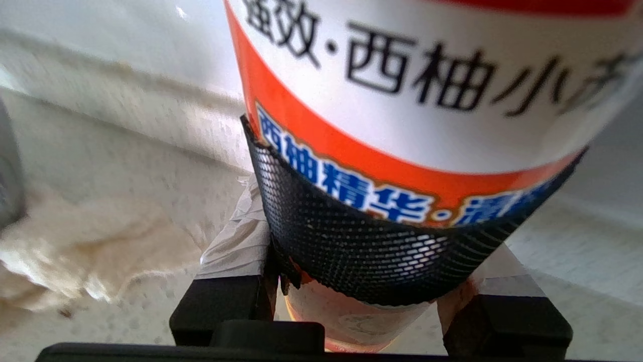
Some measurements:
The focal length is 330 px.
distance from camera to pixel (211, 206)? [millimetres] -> 181
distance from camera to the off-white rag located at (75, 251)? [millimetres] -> 137
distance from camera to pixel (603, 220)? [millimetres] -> 139
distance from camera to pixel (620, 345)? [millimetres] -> 149
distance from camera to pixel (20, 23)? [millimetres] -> 187
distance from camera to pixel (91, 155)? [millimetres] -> 199
